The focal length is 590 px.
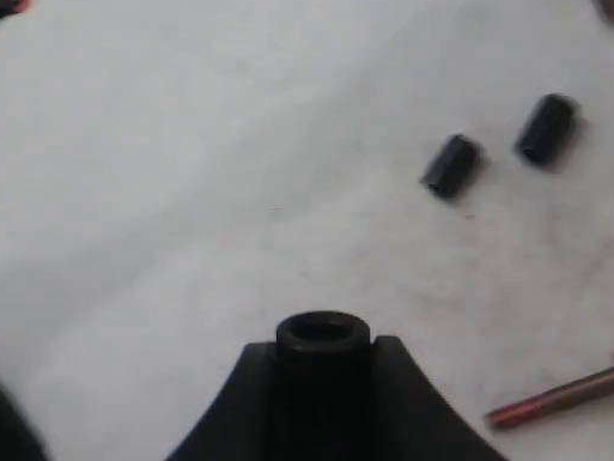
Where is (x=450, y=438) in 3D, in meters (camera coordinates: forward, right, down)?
(0.082, 0.020, 0.028)

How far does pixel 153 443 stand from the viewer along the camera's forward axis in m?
0.373

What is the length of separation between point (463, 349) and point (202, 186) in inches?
8.78

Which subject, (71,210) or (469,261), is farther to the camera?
(71,210)

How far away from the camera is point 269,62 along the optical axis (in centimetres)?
41.8

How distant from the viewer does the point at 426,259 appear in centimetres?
30.4

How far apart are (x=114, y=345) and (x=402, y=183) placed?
0.778ft

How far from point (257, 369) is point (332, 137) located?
27.6cm

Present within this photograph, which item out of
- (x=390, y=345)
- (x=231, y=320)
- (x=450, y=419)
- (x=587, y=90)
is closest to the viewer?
(x=450, y=419)

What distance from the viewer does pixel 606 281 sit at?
9.96 inches

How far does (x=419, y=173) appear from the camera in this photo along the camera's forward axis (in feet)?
1.056

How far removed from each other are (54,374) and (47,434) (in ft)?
0.138

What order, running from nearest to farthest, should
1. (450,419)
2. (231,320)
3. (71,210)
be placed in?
(450,419)
(231,320)
(71,210)

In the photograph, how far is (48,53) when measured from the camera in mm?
621

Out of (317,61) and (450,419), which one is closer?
(450,419)

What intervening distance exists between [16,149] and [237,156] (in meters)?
0.311

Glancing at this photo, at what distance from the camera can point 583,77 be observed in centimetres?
28.5

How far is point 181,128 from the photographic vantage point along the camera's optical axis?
45.5 centimetres

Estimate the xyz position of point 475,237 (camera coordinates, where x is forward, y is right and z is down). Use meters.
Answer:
(0.292, 0.084, 0.004)

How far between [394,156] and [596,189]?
10.9cm

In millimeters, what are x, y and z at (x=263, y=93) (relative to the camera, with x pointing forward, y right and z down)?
(413, -31, -97)

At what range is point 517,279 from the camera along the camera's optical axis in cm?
27.5
